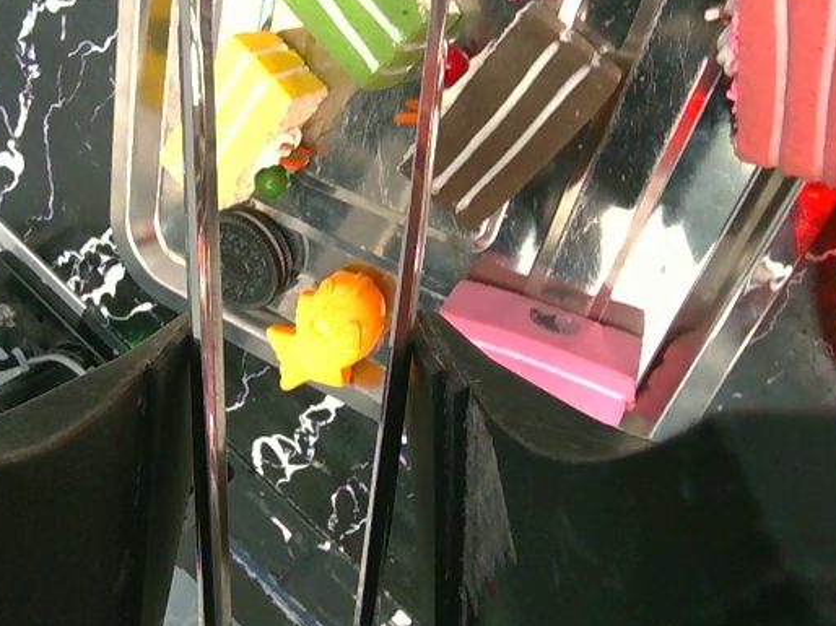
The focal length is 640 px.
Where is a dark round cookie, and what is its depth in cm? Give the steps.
Location: (254, 246)
Opposite edges: (256, 209), (258, 307)
Apparent size = √((258 - 256)² + (307 - 209)²) = 98 px
Physical size ≈ 4.2 cm
Distance from the camera = focal length · physical size / apparent size = 640 · 4.2 / 98 = 27.4 cm
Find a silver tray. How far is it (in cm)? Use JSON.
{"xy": [649, 233], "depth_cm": 20.4}
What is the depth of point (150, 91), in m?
0.278
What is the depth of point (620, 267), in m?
0.213
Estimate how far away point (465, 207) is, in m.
0.206
